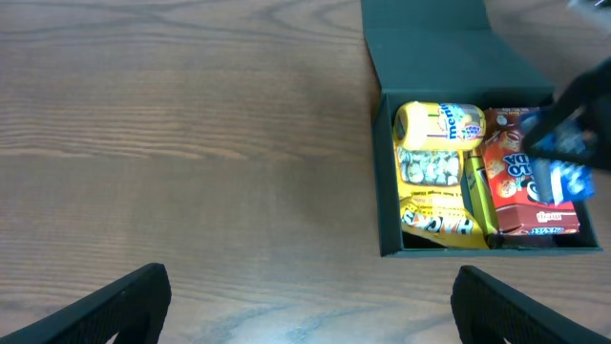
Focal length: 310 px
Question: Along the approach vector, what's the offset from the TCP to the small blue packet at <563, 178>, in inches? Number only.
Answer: 6.5

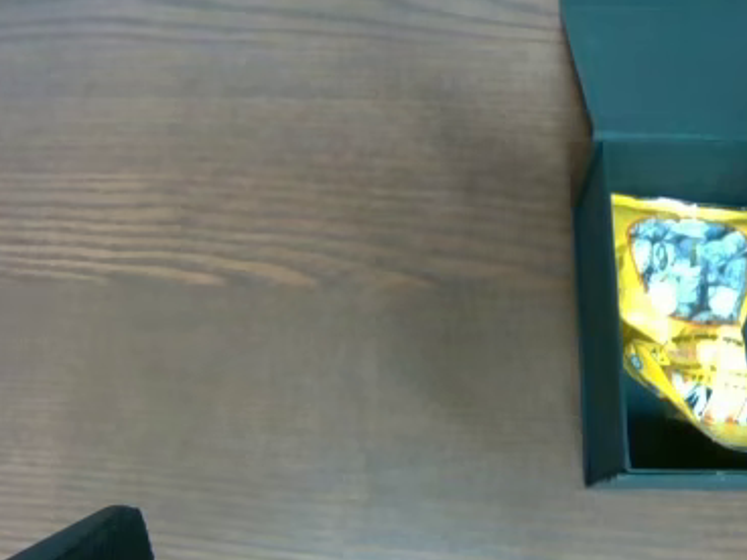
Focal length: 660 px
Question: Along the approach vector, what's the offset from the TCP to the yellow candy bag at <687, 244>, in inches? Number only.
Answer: 11.5

